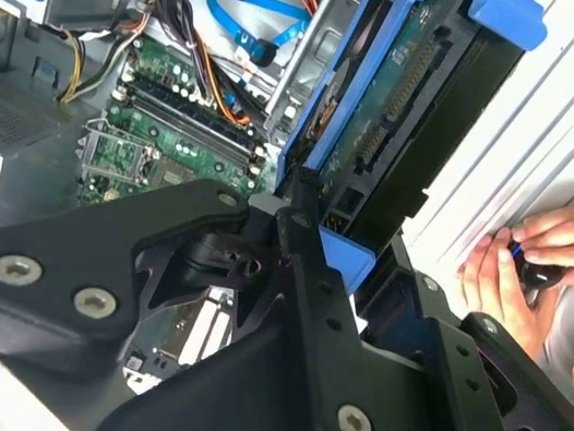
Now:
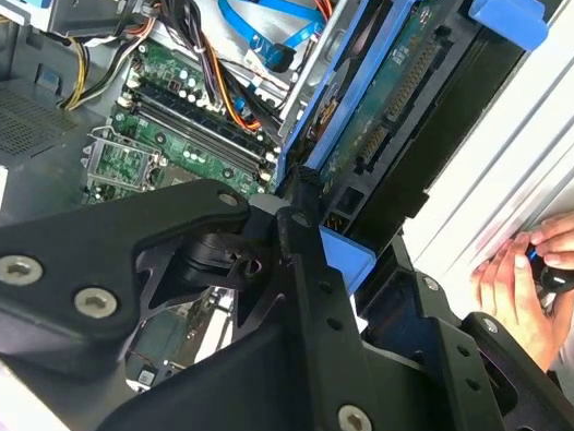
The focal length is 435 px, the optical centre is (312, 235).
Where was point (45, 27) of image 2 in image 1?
[40, 20]
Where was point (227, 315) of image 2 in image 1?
[217, 307]
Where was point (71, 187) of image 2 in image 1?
[66, 177]
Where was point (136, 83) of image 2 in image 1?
[131, 77]
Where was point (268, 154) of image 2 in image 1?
[258, 148]
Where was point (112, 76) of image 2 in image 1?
[108, 70]
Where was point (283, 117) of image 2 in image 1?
[268, 111]
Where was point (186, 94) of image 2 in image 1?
[179, 89]
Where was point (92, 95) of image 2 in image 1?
[87, 88]
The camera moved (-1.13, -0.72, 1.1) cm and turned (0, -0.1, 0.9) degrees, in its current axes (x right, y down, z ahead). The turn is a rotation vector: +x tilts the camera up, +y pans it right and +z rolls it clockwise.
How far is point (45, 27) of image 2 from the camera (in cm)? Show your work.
In image 1: (40, 20)
Lens distortion: small
With the camera's turn undone = (40, 20) rotated by (0, 0.1, -0.9) degrees = (38, 25)
Shift in x = 38 − 45 = -7 px, too small to triangulate
Depth by eye ≈ 25.8 cm
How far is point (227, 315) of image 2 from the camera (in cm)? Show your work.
In image 1: (217, 307)
Lens distortion: small
With the camera's turn undone = (217, 307) rotated by (0, 0.1, -0.9) degrees = (219, 308)
Shift in x = 219 − 227 = -8 px, too small to triangulate
Depth by eye ≈ 53.1 cm
